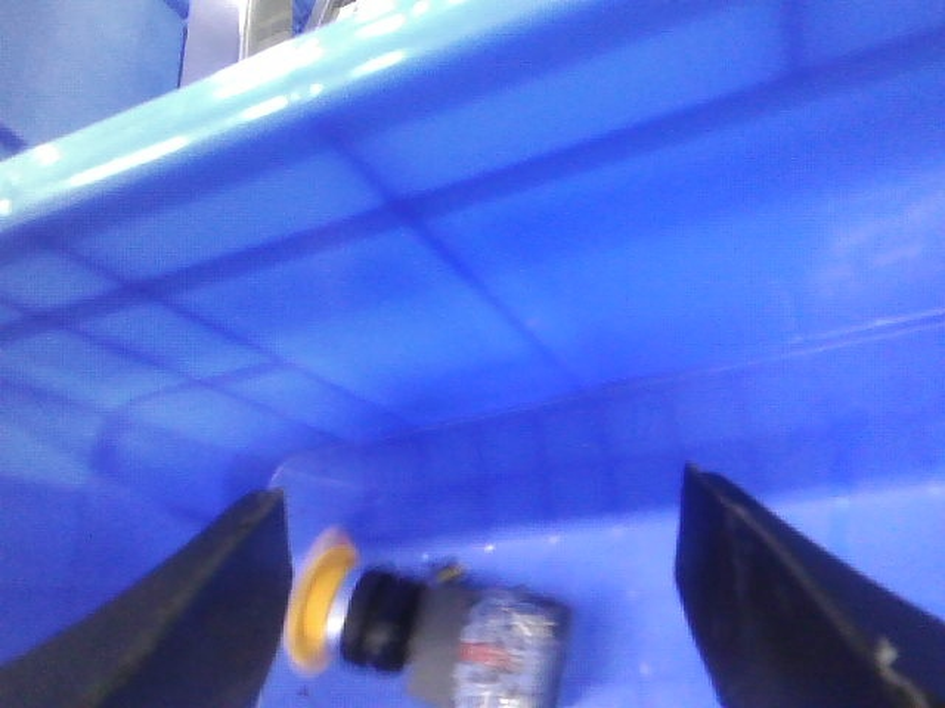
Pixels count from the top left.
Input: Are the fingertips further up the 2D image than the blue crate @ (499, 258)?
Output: No.
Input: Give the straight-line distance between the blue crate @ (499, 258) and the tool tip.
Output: The gap is 6.9 cm.
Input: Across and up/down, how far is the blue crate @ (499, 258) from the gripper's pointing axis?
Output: Move the gripper 0.4 cm right and 3.0 cm up.
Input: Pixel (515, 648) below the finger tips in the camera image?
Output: Yes.
